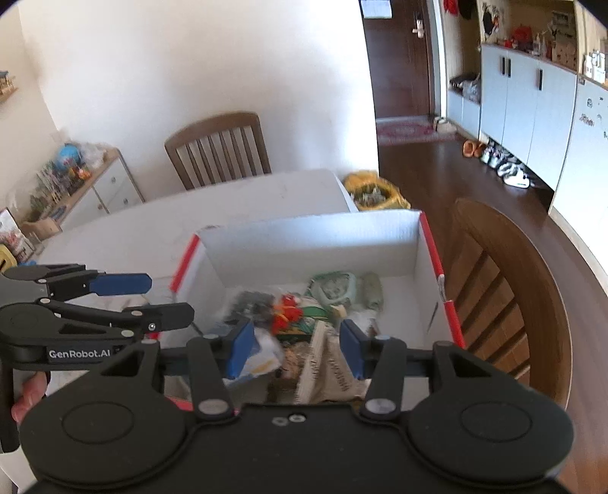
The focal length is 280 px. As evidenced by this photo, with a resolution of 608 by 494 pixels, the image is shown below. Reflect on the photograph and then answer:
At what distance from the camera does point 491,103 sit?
1430 mm

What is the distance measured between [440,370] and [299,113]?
128.2 centimetres

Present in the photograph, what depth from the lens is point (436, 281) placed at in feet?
0.769

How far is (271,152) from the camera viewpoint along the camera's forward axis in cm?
127.1

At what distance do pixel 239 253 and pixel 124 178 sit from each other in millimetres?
1253

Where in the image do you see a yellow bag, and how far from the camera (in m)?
(374, 193), 1.266 m

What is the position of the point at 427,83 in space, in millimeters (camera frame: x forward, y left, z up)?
(2263, -1314, 1788)

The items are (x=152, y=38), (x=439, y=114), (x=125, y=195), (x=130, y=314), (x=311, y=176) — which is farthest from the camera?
(x=439, y=114)

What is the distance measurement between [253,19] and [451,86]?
1920 mm

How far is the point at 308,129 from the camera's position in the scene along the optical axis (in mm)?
1213

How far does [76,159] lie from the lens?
41.05 inches

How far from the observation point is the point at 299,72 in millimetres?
1020

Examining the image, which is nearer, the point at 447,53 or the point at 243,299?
the point at 243,299

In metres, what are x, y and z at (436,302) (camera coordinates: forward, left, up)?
(0.232, -0.124, -0.039)

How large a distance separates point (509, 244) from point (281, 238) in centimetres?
33.2

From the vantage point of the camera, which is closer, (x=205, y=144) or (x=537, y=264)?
(x=537, y=264)

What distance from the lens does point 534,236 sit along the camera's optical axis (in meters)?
1.227

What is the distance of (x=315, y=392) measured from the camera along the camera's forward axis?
0.243 m
